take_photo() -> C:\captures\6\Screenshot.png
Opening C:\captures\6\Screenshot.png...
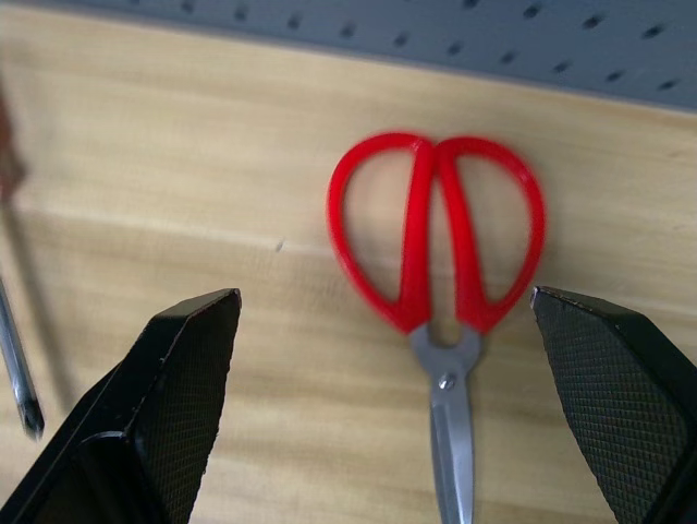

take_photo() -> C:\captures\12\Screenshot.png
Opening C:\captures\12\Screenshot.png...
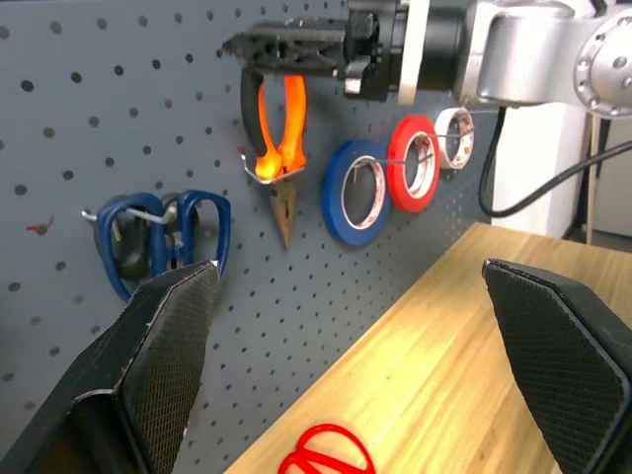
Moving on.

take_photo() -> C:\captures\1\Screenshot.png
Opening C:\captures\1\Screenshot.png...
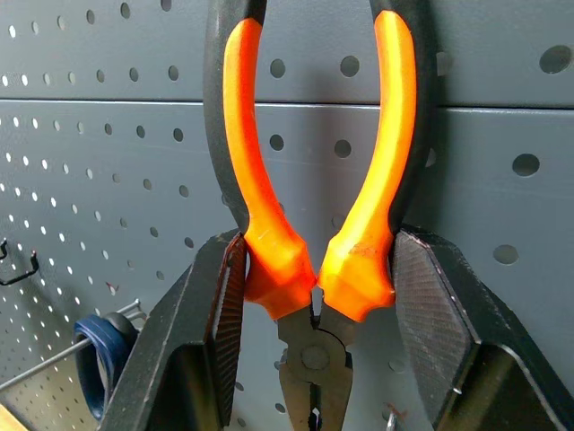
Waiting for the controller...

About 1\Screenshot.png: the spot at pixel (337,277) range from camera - 8.7 centimetres
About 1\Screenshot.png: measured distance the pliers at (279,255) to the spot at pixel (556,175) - 8.0 centimetres
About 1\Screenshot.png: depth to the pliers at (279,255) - 8.7 centimetres
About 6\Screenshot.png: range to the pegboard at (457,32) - 18.6 centimetres
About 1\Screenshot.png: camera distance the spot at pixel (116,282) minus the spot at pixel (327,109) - 10.0 centimetres
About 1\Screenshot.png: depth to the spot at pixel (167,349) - 5.9 centimetres
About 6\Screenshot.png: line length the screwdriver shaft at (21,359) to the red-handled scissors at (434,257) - 15.9 centimetres
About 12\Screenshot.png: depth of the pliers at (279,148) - 29.4 centimetres
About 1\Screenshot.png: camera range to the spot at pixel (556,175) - 9.7 centimetres
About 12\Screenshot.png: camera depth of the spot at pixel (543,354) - 7.8 centimetres
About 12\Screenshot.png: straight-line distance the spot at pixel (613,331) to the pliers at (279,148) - 25.4 centimetres
